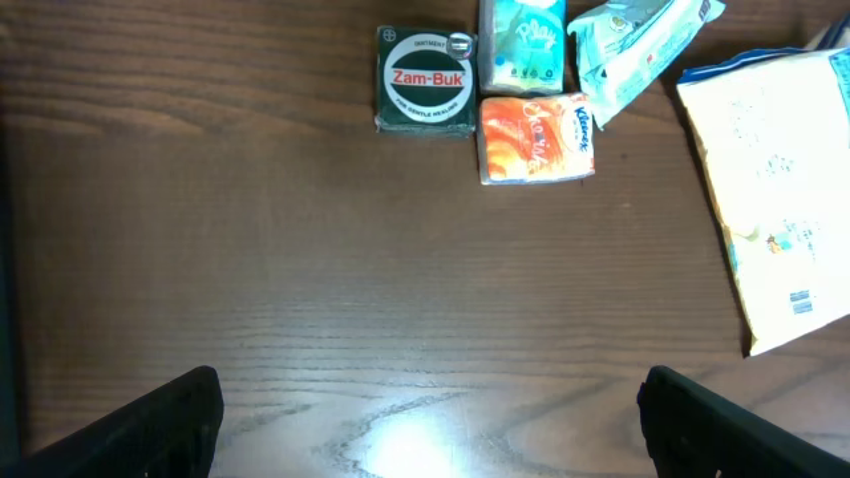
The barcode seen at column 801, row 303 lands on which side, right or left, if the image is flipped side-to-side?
left
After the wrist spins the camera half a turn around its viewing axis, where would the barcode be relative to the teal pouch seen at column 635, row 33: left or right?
left
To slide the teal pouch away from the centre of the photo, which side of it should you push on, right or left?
left
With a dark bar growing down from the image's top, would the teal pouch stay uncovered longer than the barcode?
no
